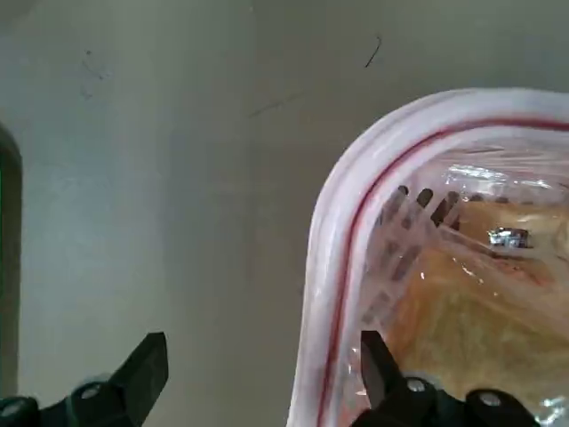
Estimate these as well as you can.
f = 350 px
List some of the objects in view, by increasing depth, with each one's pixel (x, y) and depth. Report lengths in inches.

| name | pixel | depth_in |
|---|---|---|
| white plastic basket | [398, 149] | 5.8 |
| clear plastic bread bag | [442, 231] | 9.7 |

